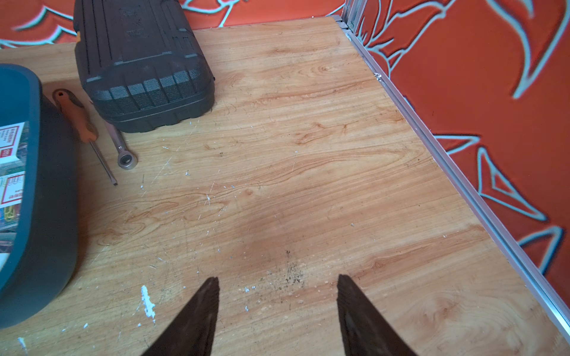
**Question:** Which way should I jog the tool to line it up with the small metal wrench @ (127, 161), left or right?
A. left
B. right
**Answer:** A

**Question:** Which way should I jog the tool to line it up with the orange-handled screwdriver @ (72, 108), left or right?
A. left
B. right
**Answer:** A

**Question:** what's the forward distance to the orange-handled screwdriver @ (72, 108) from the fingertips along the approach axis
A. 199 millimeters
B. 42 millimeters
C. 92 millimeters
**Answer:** A

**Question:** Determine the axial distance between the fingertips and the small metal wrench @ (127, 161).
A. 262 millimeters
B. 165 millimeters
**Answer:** B

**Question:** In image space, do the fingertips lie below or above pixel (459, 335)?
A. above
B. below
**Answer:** A

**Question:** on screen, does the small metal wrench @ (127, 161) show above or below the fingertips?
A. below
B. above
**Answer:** B

